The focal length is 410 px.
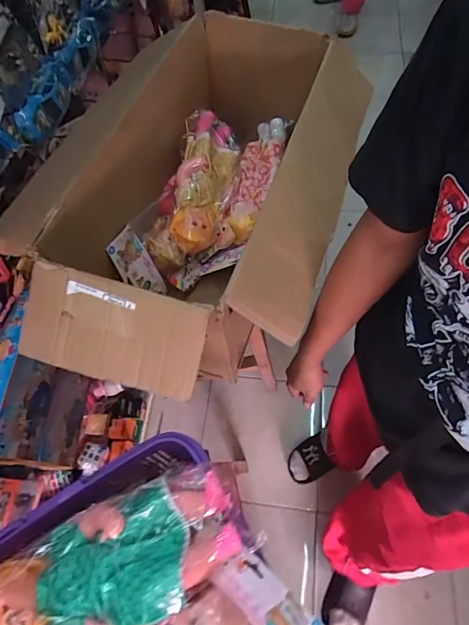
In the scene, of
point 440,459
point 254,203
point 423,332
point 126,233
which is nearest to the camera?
point 423,332

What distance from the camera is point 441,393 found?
0.405m

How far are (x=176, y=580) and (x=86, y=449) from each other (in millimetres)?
807

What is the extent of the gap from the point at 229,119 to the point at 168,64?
203 mm

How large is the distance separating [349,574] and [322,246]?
99.4cm

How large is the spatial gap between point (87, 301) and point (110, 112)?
0.430 m

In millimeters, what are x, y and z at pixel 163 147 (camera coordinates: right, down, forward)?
(-164, -385, 938)

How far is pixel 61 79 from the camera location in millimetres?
736

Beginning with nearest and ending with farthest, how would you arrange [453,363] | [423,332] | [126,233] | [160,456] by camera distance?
[453,363] → [423,332] → [160,456] → [126,233]

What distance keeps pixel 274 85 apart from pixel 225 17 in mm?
164

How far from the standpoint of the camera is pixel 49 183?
2.381 feet

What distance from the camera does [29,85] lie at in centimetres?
70.5

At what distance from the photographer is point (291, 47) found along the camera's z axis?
2.638 feet

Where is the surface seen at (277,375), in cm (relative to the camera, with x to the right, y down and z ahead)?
(14.7, 20.6, 141.6)

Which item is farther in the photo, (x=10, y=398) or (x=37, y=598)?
(x=10, y=398)

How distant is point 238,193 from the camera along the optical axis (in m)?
0.893

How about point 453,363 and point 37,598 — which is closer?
point 453,363

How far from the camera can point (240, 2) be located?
1.682m

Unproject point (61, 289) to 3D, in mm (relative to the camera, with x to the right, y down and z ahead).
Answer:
(-230, -34, 564)

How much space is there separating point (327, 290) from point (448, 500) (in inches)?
11.65

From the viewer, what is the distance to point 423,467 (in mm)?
516

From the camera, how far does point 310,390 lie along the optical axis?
71.9 cm

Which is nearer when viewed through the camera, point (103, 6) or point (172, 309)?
point (172, 309)
